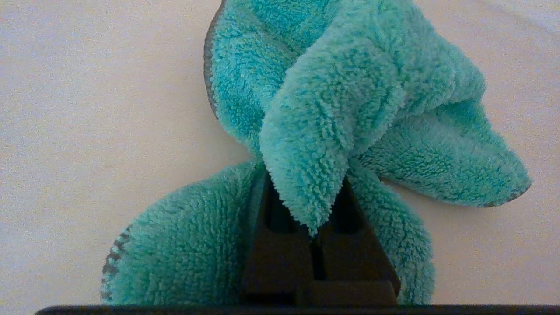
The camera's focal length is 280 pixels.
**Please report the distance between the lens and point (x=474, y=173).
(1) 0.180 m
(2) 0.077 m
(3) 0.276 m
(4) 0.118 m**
(4) 0.118 m

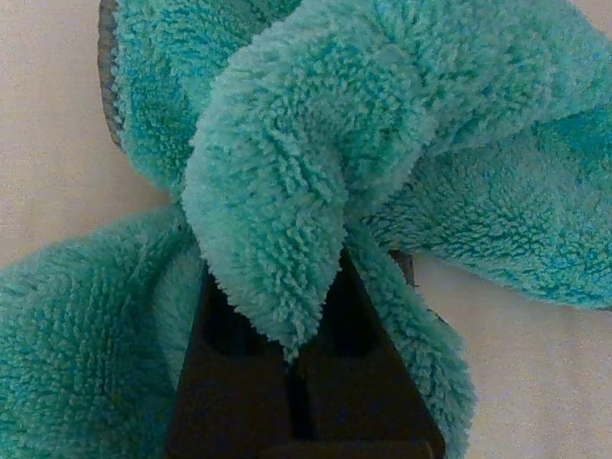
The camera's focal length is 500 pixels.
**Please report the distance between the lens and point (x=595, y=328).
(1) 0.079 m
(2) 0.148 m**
(2) 0.148 m

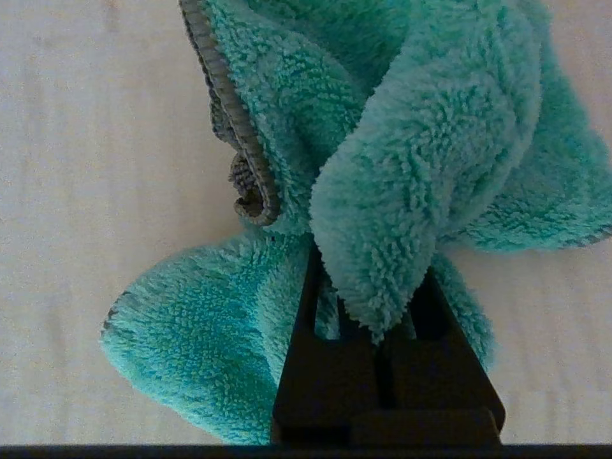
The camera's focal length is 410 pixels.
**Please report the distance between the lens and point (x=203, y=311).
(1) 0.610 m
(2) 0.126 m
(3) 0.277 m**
(2) 0.126 m

